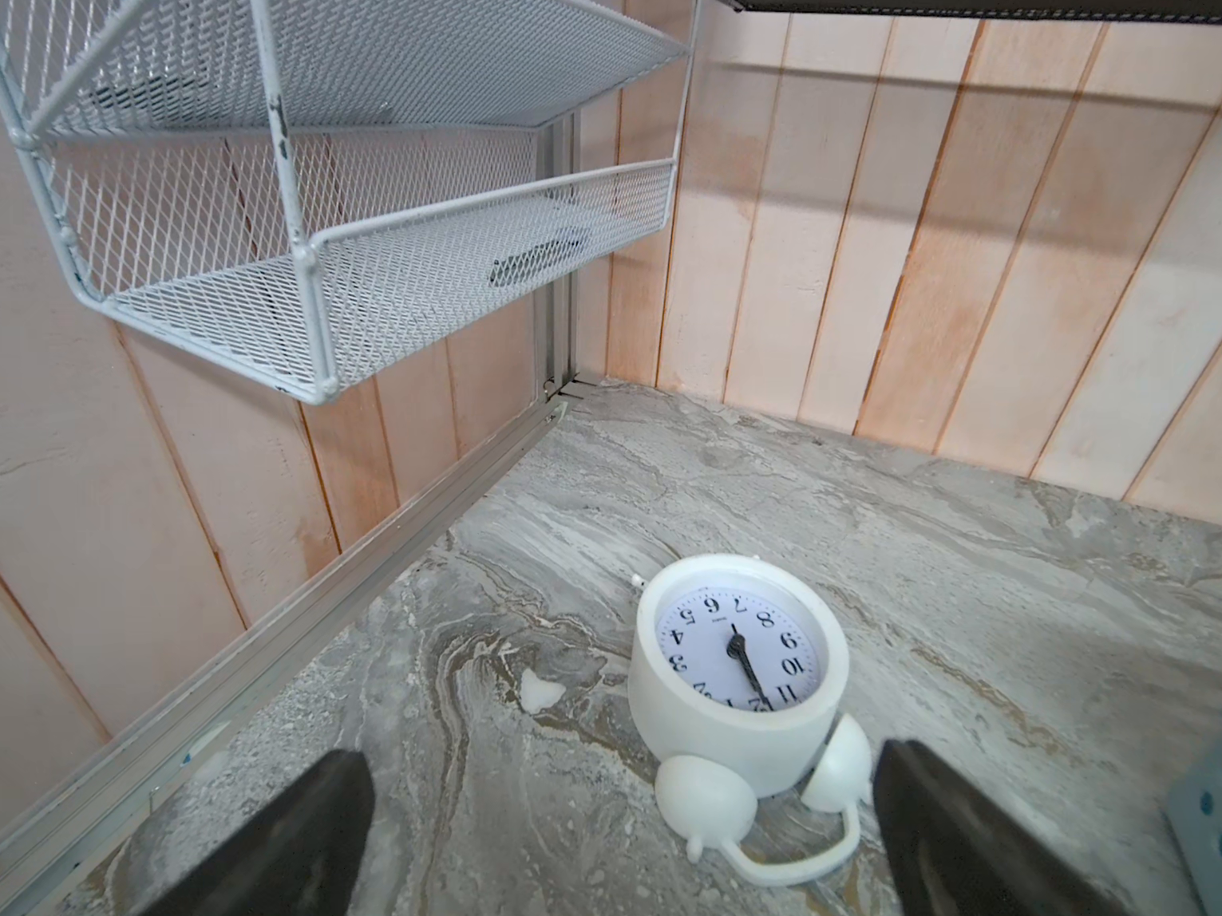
Query: How wide is the white clock at pixel [741, 655], so I know how far to open the claw?
Result: 0.076 metres
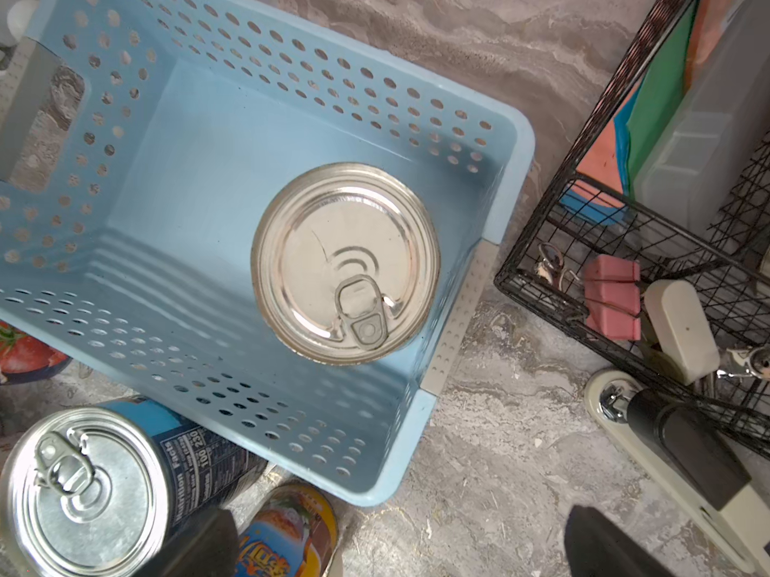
Query: How wide is the silver-topped can at pixel [344, 246], so I know how far to open the claw?
Result: 0.087 metres
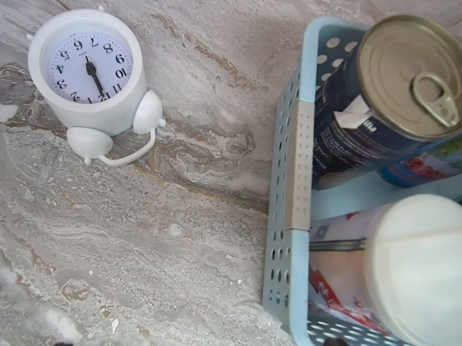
Query: How wide is the white alarm clock at pixel [85, 61], so I know how far to open the claw?
Result: 0.078 metres
